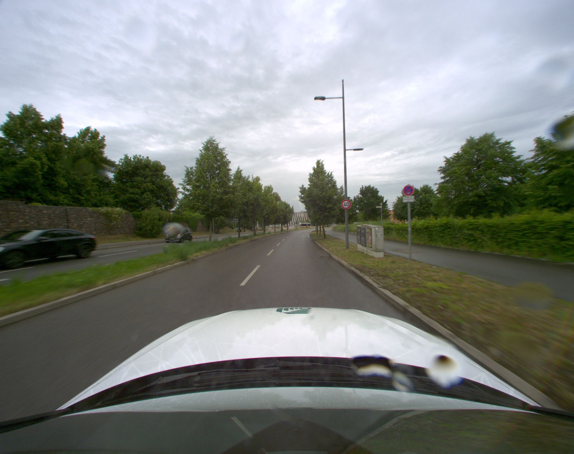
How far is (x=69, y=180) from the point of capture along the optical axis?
24096 mm

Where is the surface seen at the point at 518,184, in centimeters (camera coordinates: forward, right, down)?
(2165, 2299, -414)

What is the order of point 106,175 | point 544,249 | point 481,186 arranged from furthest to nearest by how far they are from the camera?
point 106,175 → point 481,186 → point 544,249

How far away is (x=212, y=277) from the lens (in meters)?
6.52

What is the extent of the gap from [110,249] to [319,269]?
17252mm

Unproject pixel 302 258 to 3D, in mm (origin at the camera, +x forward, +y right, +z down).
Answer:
(10274, 548, 1556)

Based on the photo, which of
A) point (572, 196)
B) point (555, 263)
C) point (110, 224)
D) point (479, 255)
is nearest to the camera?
point (555, 263)

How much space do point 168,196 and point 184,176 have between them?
24.4 meters

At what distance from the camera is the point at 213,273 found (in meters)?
7.22

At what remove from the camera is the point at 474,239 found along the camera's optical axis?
32.7ft

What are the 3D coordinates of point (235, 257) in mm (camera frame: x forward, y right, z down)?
(10904, -2808, 1593)

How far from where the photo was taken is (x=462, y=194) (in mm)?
22057

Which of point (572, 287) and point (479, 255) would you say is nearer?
point (572, 287)

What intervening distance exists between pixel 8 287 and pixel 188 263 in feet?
15.7

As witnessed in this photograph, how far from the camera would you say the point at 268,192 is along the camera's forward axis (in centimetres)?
3299

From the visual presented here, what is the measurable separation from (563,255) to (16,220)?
3012cm

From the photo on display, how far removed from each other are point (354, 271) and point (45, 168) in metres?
29.4

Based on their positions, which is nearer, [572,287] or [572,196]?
[572,287]

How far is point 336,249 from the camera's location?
13.2 m

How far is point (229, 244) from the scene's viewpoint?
16.8 meters

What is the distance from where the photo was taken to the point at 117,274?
21.0ft

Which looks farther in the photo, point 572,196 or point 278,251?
point 572,196

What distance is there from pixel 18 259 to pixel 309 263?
11952mm
